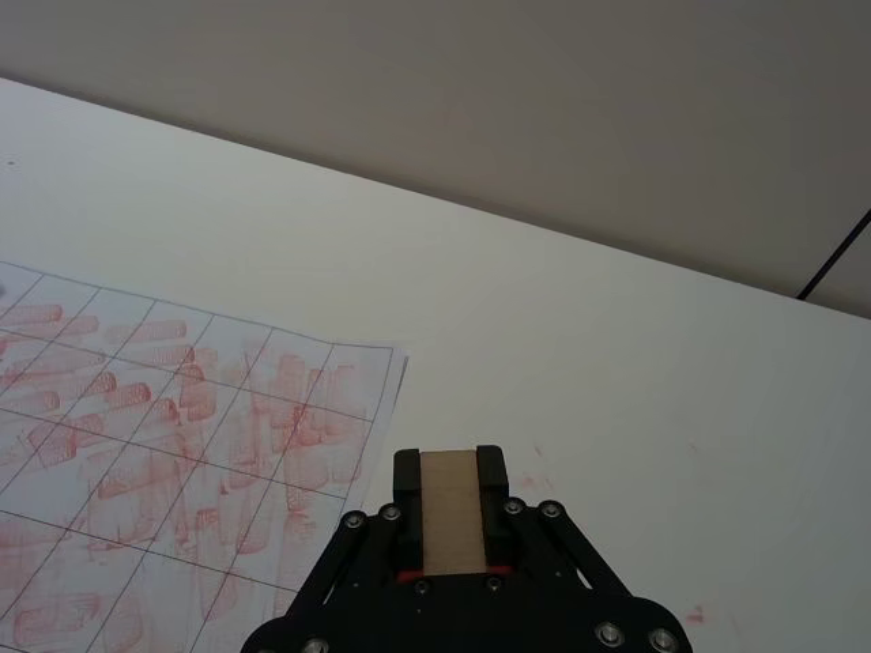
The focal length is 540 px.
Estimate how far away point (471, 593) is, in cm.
10.6
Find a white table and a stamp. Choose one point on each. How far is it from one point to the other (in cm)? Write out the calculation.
White table: at (613, 369), depth ≈ 28.1 cm
Stamp: at (449, 508), depth ≈ 15.0 cm
Offset in the image plane ≈ 9.4 cm
Depth offset = 28.1 − 15.0 = 13.1 cm
Straight-line distance = √(offset in the image plane² + depth offset²) = √(9.4² + 13.1²) = 16.1 cm
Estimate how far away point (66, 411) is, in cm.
23.5
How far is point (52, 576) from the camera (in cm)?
19.3
